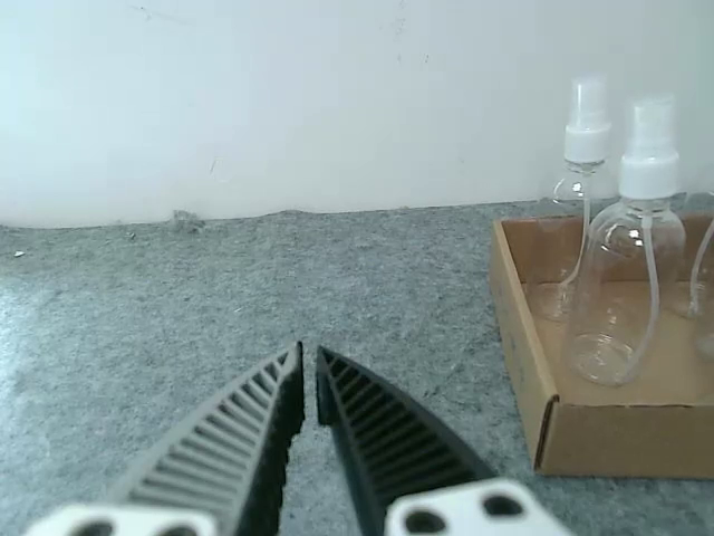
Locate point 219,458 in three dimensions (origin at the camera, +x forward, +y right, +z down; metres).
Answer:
(0.088, -0.022, 0.033)

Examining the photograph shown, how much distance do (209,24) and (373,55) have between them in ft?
0.539

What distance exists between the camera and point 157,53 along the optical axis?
1.716 ft

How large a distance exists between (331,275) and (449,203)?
0.193 meters

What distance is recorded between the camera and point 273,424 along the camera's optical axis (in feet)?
0.320

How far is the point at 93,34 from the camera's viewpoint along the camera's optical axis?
1.694 ft

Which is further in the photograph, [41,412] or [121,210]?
[121,210]

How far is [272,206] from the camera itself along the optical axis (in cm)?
62.1

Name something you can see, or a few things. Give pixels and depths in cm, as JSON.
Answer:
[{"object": "white wall", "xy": [336, 89], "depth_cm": 53.2}]

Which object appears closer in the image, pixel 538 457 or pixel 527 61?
pixel 538 457

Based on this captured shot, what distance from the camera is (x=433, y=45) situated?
49.5 cm

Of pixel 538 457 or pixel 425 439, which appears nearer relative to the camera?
pixel 425 439

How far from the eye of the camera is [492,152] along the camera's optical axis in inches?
21.94

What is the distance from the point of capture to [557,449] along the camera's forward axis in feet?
0.893

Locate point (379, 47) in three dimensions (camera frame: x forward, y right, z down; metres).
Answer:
(0.502, 0.030, -0.216)

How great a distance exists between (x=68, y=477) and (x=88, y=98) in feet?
1.321

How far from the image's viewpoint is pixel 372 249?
20.46 inches

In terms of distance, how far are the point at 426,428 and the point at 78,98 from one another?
23.46 inches
